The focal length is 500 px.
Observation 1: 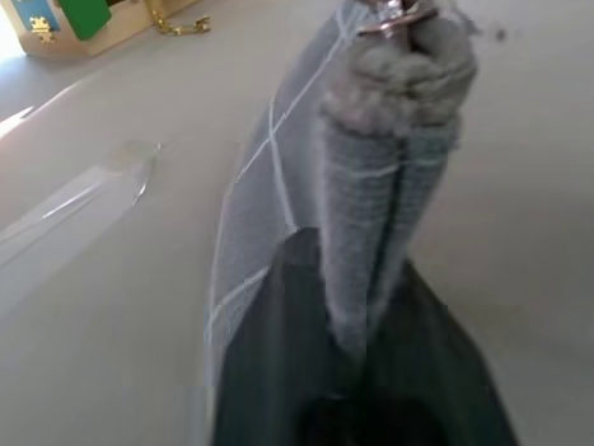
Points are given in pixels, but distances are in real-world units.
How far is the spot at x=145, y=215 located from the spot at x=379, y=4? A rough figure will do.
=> Roughly 7 in.
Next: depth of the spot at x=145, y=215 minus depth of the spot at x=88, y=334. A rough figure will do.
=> Around 2 in deeper.
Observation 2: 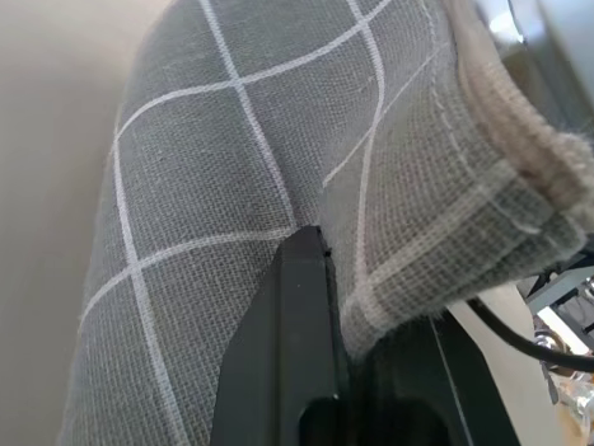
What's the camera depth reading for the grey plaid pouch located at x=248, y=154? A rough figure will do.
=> The depth is 4 in.
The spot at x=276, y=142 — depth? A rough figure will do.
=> 4 in.
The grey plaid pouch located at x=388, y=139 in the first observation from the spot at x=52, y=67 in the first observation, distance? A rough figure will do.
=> The distance is about 19 in.
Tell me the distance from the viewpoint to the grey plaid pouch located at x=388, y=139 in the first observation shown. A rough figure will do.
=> The depth is 2 in.
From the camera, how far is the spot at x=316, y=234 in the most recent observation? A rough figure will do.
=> I'd say 3 in.
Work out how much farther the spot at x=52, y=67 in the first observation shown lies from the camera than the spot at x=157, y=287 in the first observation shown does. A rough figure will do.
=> The spot at x=52, y=67 in the first observation shown sits 10 in further back.
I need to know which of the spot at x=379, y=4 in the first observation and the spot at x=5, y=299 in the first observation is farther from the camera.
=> The spot at x=5, y=299 in the first observation is deeper.
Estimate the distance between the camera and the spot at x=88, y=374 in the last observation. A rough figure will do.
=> 3 in.
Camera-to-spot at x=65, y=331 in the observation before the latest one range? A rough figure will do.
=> Around 7 in.
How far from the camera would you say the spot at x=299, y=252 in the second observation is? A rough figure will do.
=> It's roughly 3 in from the lens.
